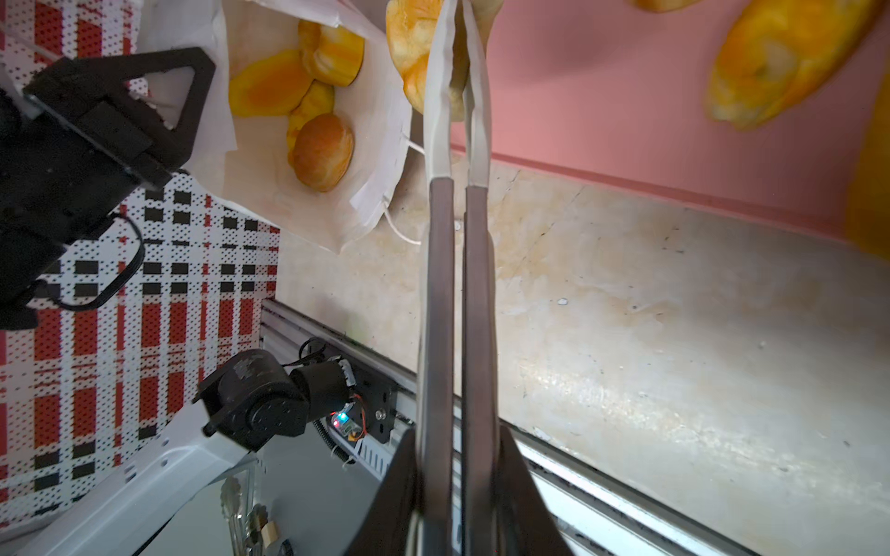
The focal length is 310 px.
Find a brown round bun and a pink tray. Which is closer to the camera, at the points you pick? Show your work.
Brown round bun: at (320, 157), depth: about 37.9 cm
Pink tray: at (600, 70), depth: about 22.2 cm
Depths: 22.2 < 37.9
Closer to the camera: pink tray
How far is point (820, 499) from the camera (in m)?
0.157
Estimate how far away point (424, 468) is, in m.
0.071
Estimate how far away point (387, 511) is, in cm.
6.3
